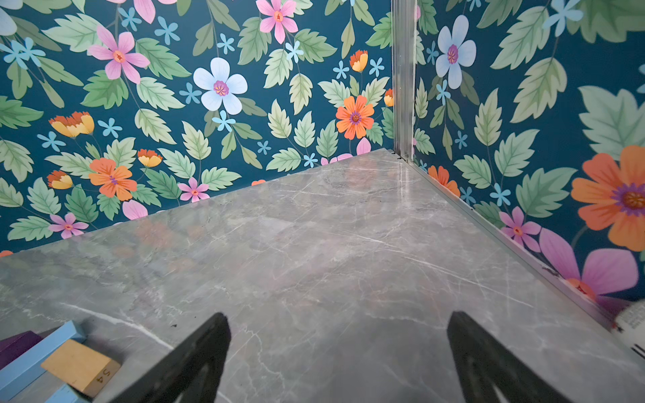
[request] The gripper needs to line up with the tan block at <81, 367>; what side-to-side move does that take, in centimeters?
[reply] 23.9 cm to the left
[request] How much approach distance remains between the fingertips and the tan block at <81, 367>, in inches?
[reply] around 2.4 in
